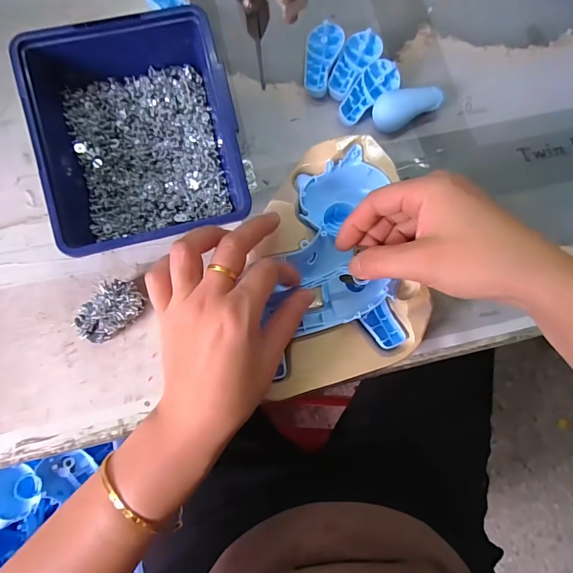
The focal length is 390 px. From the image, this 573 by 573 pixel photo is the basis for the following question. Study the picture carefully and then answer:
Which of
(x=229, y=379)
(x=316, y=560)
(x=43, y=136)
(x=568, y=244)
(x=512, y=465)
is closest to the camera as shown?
(x=229, y=379)

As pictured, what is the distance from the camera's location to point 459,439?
472 mm

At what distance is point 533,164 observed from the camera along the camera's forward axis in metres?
0.36

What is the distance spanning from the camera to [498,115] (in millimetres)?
366

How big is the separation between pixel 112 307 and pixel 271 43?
0.955 feet

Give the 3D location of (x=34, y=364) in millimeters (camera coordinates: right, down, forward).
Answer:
(-207, 64, 320)

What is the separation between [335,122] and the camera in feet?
1.19

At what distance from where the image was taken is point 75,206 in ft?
1.00

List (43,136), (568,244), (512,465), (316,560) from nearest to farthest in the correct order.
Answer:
(43,136)
(316,560)
(568,244)
(512,465)

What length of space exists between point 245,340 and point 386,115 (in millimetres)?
253

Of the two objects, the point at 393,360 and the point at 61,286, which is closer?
the point at 393,360

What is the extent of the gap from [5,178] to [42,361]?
0.529 ft

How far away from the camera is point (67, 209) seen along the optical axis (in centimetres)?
29.4

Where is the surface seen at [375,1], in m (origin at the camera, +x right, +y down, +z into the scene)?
(0.090, -0.287, 0.389)

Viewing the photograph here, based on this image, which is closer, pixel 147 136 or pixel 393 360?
pixel 393 360

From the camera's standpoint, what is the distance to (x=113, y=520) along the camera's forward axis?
0.22 metres

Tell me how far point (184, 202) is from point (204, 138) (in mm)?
57

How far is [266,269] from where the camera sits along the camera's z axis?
242 millimetres

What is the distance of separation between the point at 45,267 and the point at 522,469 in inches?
45.31

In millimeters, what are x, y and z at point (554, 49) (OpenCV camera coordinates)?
(265, -235, 378)

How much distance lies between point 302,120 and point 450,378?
1.155 feet

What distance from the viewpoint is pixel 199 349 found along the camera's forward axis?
0.23 meters
